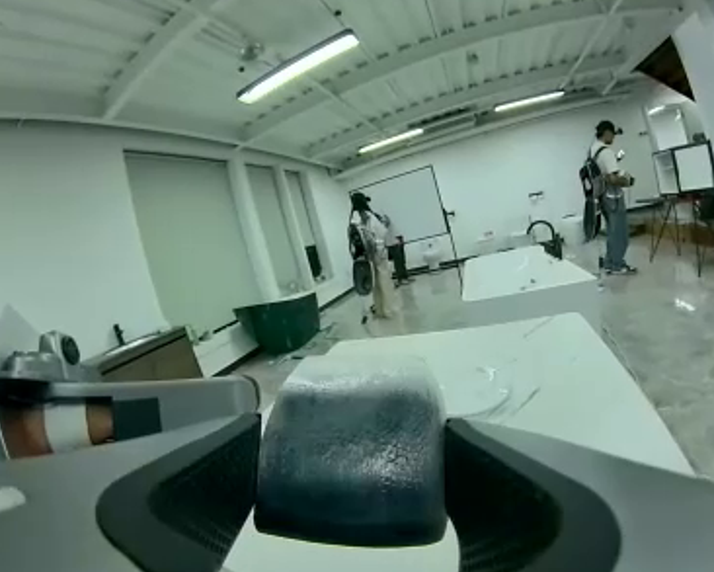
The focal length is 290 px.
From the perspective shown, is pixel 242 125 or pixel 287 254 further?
pixel 287 254

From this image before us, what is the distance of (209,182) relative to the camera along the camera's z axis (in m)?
3.43

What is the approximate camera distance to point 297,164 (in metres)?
4.84

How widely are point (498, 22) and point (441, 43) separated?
0.63 meters

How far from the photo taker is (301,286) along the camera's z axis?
4741 mm

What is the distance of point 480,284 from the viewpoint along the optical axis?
2288 millimetres

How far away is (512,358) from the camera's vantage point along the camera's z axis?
0.56 meters

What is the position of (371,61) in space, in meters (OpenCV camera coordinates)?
(0.161, -2.464, 2.747)

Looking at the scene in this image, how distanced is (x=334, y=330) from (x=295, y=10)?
10.880 feet

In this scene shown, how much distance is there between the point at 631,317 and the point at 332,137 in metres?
4.80

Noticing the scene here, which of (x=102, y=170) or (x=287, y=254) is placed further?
(x=287, y=254)

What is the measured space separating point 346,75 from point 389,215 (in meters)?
1.83

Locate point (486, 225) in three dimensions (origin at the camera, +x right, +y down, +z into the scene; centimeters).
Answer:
(230.4, -106.7, 490.4)

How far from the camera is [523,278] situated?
2594 mm

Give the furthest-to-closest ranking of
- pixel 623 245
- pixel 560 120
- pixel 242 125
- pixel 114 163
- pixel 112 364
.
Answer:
1. pixel 560 120
2. pixel 242 125
3. pixel 623 245
4. pixel 114 163
5. pixel 112 364

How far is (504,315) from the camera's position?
5.137 ft

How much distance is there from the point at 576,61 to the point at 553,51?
19.64 inches

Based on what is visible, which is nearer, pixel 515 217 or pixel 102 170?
pixel 102 170

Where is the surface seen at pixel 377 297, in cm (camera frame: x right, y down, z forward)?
(25.0, 14.4, 359.0)

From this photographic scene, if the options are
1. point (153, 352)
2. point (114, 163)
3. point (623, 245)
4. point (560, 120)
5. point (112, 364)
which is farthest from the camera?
point (560, 120)

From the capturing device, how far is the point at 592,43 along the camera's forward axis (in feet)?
7.71

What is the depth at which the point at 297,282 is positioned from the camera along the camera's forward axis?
4.70 metres

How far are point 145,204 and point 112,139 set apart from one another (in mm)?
727
